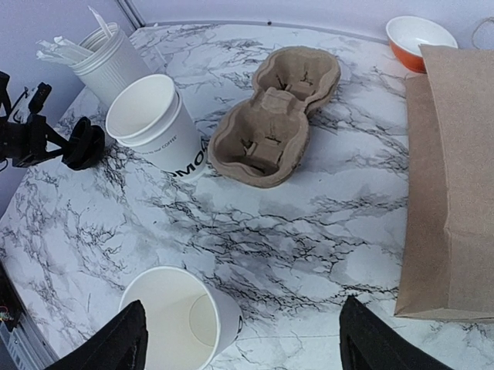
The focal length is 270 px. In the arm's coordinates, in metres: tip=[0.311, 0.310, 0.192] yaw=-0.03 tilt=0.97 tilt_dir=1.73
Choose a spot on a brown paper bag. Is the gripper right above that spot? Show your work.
Brown paper bag: at (446, 284)
Where the gripper would land: (289, 312)
Offset right in the picture: about 0.115 m
Offset up in the picture: about 0.002 m
Picture right, in the arm's axes = (cos(yaw), sin(yaw)) = (cos(-0.03), sin(-0.03)) = (1.000, -0.030)
Picture up, in the arm's axes = (-sin(yaw), cos(yaw)) = (0.030, 1.000)
Move = offset right * picture right + offset up * picture up = 0.115 * (1.000, -0.030) + 0.002 * (0.030, 1.000) = (0.115, -0.001) m
Goal = tip + move = (0.311, 0.310) + (0.115, -0.001) = (0.426, 0.309) m
Length of the move = sqrt(0.115^2 + (-0.001)^2) = 0.115 m
Lined up (within 0.02 m)? 0.115 >= 0.02, so no
